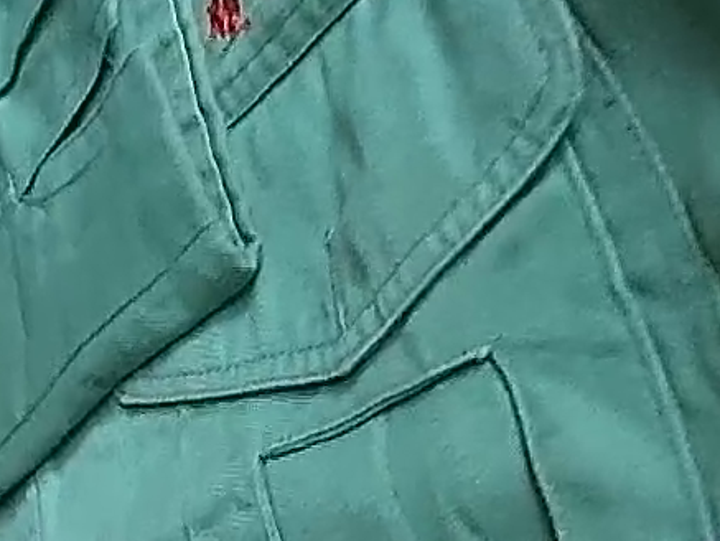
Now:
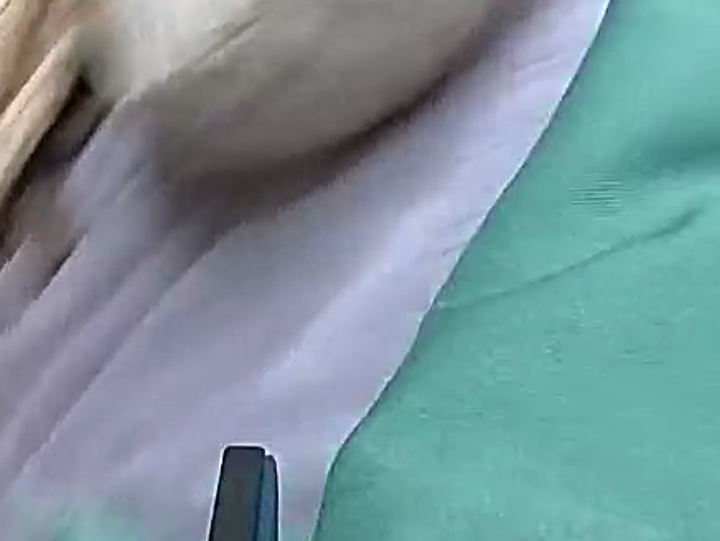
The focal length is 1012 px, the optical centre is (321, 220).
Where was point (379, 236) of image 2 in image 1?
out of view
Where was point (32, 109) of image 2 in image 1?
out of view
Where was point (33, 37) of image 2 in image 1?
out of view
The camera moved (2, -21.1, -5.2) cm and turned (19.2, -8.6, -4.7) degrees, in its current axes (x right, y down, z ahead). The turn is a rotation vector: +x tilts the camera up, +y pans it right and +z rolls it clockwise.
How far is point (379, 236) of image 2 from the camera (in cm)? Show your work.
Same point in image 1: out of view, so can't triangulate
Estimated depth ≈ 39.5 cm
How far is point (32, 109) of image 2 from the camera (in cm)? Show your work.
Same point in image 1: out of view, so can't triangulate
Estimated depth ≈ 74.0 cm
